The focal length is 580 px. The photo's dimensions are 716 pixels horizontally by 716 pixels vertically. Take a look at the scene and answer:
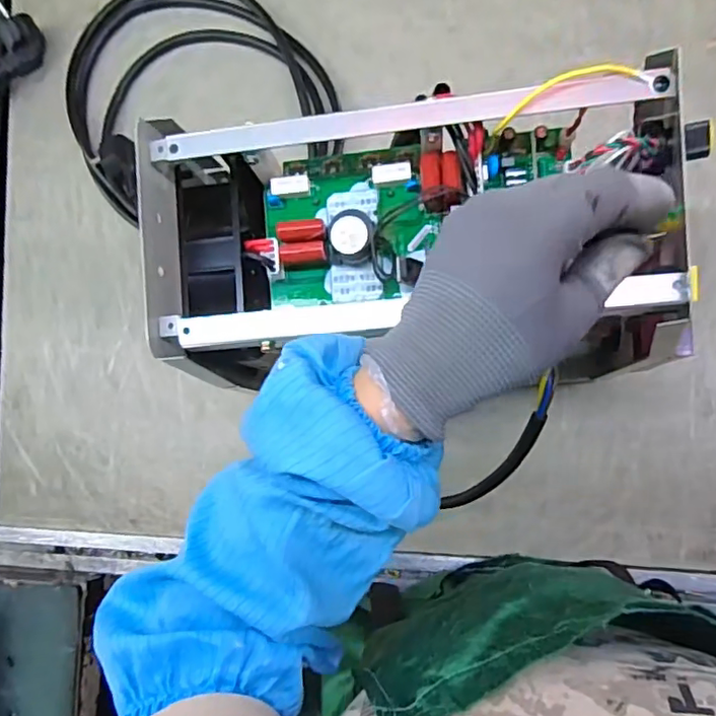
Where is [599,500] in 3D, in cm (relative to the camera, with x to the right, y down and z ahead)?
(21.6, 13.1, 49.2)

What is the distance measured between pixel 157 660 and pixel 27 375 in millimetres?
434

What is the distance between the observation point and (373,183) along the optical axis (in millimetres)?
354

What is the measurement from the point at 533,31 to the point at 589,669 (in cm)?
53.3

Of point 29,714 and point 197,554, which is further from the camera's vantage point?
point 29,714

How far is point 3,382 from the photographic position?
0.590 m

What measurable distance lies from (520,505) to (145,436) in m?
0.363

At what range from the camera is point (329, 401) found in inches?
9.05

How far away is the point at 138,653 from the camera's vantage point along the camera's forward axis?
0.242 meters

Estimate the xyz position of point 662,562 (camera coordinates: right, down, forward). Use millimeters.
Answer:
(267, 183, 476)

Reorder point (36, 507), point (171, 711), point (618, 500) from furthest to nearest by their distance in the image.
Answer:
point (36, 507) → point (618, 500) → point (171, 711)

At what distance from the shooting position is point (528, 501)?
1.625ft

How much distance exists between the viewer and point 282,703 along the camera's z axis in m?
0.256

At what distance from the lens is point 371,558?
27.6 cm

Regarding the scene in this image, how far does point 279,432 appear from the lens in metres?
0.232

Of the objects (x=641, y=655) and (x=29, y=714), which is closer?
(x=641, y=655)

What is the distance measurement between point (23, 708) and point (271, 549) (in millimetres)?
471

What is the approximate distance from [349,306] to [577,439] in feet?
0.897

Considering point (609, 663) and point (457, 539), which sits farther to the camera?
point (457, 539)

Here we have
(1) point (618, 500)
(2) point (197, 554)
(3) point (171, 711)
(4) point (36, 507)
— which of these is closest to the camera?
(3) point (171, 711)

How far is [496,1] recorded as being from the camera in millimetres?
565

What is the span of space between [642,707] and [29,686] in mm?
569

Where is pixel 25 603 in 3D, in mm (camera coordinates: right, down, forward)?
(-320, 243, 534)
